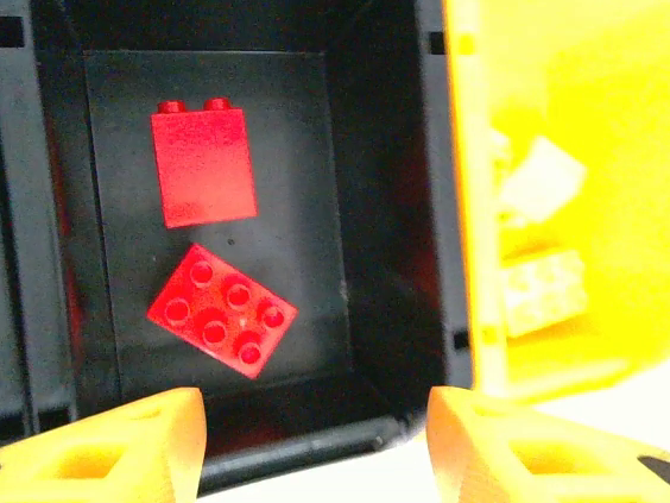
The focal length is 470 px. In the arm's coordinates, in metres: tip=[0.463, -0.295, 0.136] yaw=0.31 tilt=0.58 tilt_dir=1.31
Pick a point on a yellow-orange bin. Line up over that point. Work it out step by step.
Yellow-orange bin: at (604, 93)
Where the gripper would land: (236, 335)
Error right in the picture ≈ 0.167 m
Error up in the picture ≈ 0.104 m
Picture right, in the arm's axes = (cos(yaw), sin(yaw)) = (cos(0.31), sin(0.31)) = (0.952, 0.305)
Picture up, in the arm's axes = (-sin(yaw), cos(yaw)) = (-0.305, 0.952)
Move = error right × picture right + error up × picture up = 0.167 × (0.952, 0.305) + 0.104 × (-0.305, 0.952) = (0.127, 0.150) m
New position = tip + move = (0.463, -0.295) + (0.127, 0.150) = (0.590, -0.145) m
Length of the move = √(0.127² + 0.150²) = 0.197 m
Lined up before moving (within 0.02 m)? 0.197 ≥ 0.02, so no
